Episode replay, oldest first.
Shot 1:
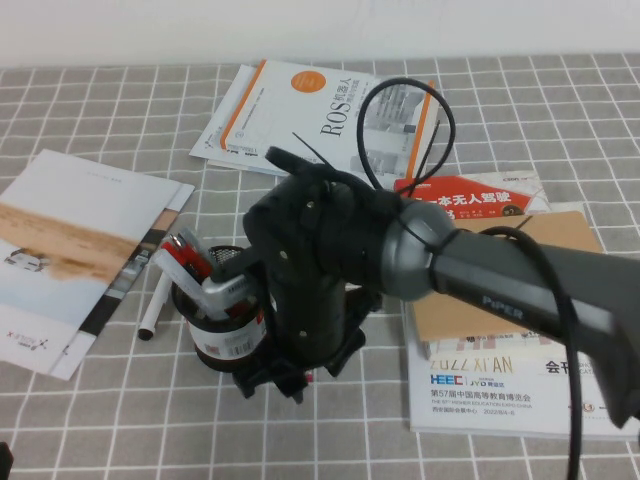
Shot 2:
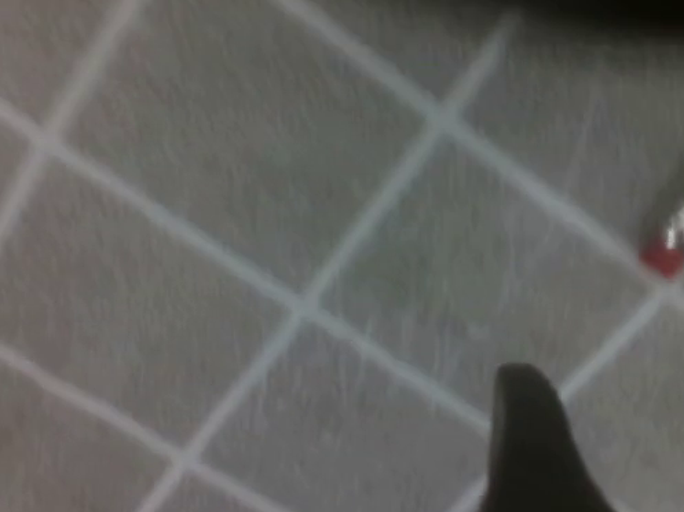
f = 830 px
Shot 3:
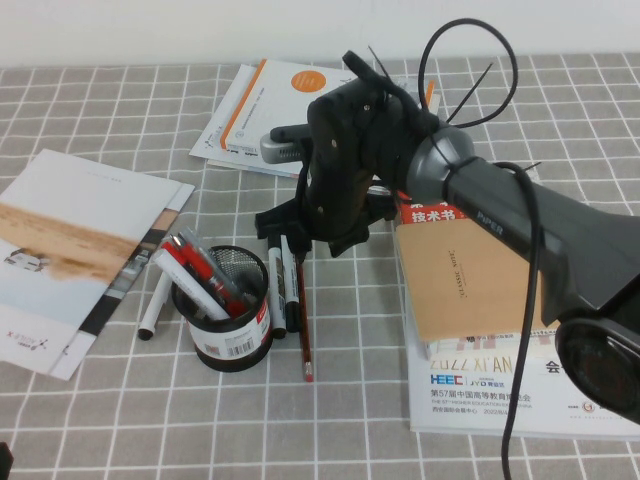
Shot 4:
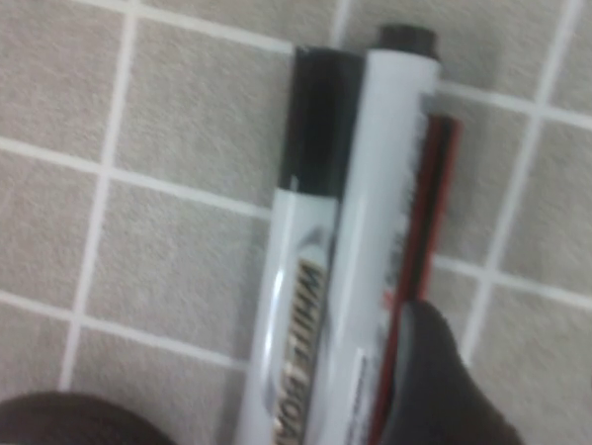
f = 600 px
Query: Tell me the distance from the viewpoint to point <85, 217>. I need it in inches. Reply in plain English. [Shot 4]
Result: I'd estimate 6.6 inches.
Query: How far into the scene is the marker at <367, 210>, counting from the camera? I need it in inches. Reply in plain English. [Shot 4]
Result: Its depth is about 5.6 inches.
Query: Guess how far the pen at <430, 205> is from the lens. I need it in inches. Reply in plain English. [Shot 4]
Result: 5.9 inches.
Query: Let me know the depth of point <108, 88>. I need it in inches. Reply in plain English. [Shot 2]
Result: Maybe 5.6 inches.
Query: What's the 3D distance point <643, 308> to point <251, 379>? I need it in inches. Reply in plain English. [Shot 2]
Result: approx 2.9 inches
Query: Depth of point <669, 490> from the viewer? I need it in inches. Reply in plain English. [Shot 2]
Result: 6.5 inches or so.
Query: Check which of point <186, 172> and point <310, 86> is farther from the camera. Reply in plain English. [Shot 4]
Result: point <186, 172>
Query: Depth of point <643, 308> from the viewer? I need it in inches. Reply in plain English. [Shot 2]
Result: Maybe 6.0 inches.
